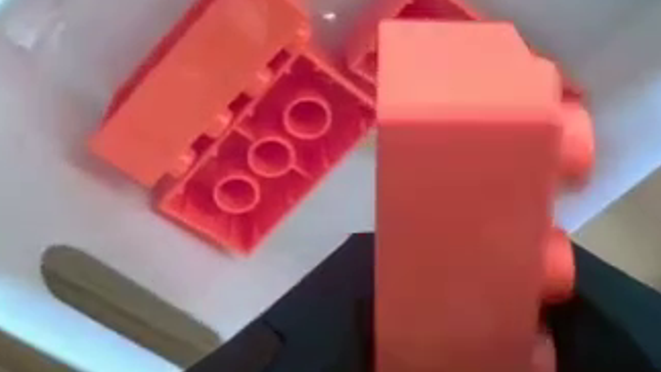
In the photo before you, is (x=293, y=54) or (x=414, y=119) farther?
(x=293, y=54)

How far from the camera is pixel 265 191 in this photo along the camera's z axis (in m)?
0.202

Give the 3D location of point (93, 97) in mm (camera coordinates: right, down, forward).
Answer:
(-69, -27, 202)

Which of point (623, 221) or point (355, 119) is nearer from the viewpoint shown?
point (355, 119)

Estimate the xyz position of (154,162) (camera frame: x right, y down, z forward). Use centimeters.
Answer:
(-4.7, -0.7, 18.4)

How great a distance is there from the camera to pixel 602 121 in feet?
0.628

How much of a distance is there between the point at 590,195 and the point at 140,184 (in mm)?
128

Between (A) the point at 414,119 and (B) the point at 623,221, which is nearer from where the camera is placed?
(A) the point at 414,119

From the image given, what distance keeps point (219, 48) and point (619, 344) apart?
125 mm

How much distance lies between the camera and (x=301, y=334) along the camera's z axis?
0.238 ft

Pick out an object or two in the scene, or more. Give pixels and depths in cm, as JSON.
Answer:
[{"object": "red block", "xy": [461, 215], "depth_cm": 7.4}]

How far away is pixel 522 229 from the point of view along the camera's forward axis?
7.4 centimetres

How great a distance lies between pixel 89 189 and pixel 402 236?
13.2 centimetres

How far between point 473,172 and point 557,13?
14.7cm

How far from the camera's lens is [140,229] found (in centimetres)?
19.5

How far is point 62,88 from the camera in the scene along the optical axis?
0.200 metres

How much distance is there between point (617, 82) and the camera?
0.196 m

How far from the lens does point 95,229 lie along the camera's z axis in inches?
7.03
